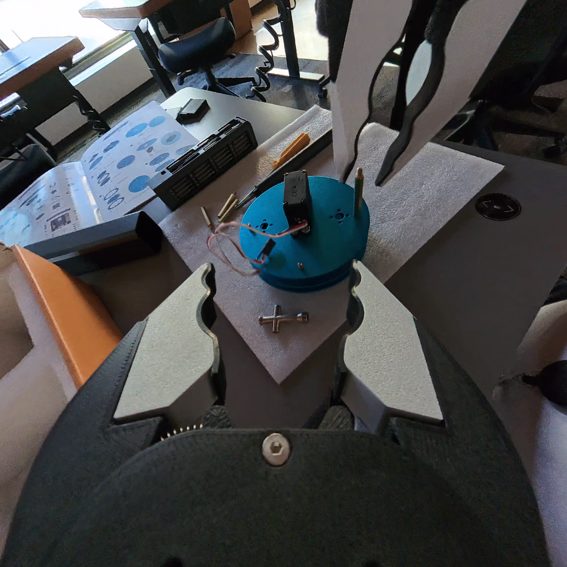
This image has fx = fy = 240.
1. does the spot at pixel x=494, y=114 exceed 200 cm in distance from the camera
no
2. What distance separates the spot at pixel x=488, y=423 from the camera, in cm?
5.8
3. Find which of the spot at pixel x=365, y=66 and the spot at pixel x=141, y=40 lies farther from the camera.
spot at pixel x=141, y=40
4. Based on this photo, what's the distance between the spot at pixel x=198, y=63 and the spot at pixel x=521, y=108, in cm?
174.8
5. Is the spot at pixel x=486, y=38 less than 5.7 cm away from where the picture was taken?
no
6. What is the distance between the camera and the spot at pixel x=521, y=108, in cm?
74.7
